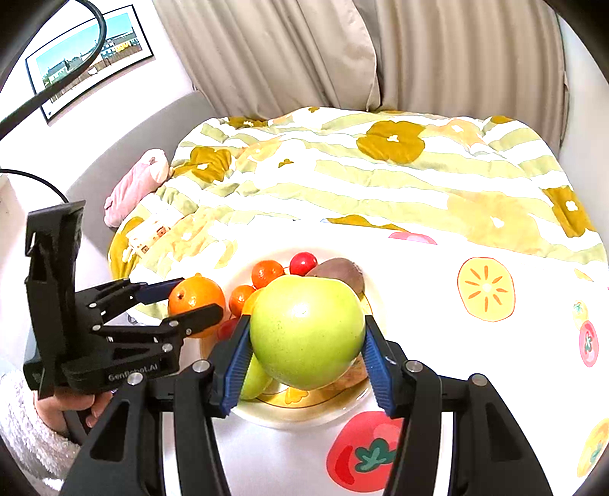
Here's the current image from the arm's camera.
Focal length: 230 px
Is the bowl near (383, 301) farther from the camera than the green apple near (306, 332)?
Yep
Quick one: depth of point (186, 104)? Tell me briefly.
Around 103.1 cm.
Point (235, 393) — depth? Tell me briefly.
It's roughly 7.5 cm from the lens.
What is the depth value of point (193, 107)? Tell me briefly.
It's about 107.1 cm away.
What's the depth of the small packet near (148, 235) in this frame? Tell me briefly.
Approximately 68.1 cm.
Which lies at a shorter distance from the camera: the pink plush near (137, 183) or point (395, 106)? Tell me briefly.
The pink plush near (137, 183) is closer.
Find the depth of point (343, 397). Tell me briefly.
I'd estimate 16.8 cm.
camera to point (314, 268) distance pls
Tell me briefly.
Maybe 23.4 cm.
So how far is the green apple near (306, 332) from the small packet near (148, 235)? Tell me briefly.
Around 81.2 cm, point to point.
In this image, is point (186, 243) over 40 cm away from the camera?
Yep
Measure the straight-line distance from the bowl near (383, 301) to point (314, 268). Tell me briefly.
About 7.5 cm apart.
